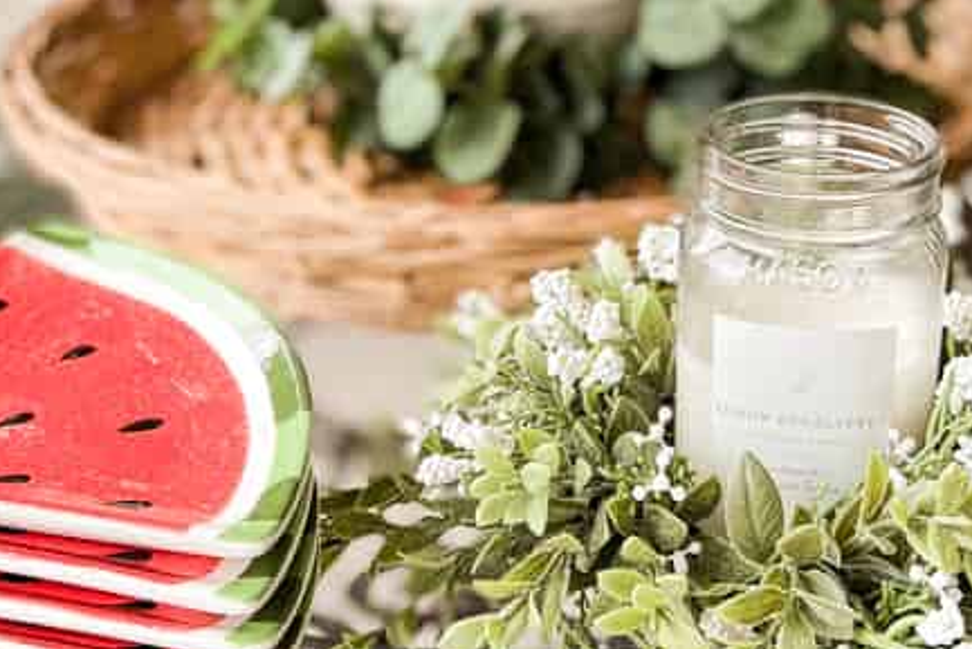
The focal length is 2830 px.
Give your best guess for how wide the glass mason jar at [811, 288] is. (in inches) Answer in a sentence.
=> The glass mason jar at [811, 288] measures 3.9 inches across.
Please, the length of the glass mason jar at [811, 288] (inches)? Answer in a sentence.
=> Measured end to end, the glass mason jar at [811, 288] is approximately 5.9 inches.
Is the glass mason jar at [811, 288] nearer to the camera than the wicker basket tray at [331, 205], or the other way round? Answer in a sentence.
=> Of the wicker basket tray at [331, 205] and the glass mason jar at [811, 288], the lower depth value goes to the glass mason jar.
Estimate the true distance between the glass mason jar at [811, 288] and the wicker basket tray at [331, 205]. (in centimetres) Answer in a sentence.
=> distance from the glass mason jar at [811, 288] to the wicker basket tray at [331, 205] is roughly 34.0 centimetres
